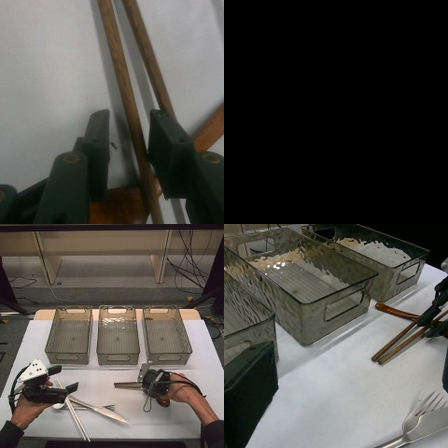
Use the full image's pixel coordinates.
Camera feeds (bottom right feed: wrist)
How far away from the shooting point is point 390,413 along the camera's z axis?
0.775 ft

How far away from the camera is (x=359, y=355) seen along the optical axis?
297 mm

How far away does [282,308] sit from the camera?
0.293 meters

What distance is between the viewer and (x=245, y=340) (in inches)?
8.36

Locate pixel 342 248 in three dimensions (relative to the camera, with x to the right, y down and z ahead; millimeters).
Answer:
(12, -175, 405)

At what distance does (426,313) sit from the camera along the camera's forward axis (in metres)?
0.324

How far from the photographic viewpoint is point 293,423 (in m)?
0.219

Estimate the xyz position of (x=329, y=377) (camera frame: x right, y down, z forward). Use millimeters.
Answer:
(-8, 54, 265)

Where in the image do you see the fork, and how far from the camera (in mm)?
[422,411], 236 mm

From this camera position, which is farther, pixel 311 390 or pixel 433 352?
pixel 433 352

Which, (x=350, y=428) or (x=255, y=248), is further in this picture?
(x=255, y=248)

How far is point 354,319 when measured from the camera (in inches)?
13.98

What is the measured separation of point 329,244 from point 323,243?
19mm

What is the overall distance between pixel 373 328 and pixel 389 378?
0.102 metres

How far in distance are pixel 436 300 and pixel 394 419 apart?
7.53 inches

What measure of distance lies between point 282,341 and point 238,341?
0.100 meters

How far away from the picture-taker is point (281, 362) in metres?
0.275
